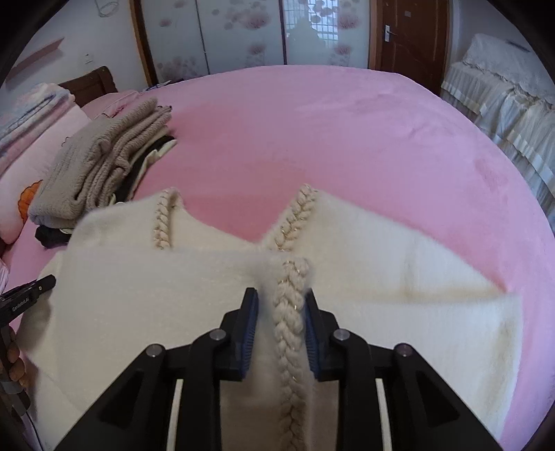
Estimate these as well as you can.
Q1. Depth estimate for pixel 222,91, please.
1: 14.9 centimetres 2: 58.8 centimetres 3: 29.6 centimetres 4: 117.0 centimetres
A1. 2

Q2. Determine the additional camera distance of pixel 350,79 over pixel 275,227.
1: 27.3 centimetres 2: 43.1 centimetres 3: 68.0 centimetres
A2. 2

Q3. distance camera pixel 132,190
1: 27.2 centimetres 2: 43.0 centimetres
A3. 1

